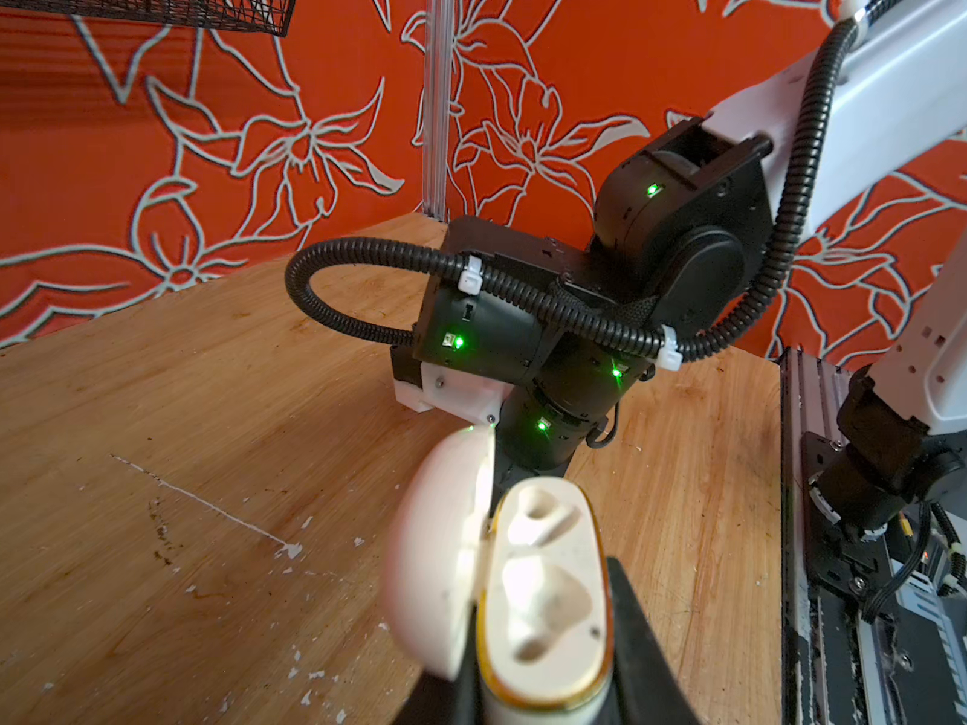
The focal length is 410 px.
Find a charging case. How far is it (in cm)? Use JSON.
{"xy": [521, 567], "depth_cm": 6.8}
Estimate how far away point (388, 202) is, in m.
0.779
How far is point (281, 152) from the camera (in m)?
0.565
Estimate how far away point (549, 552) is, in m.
0.070
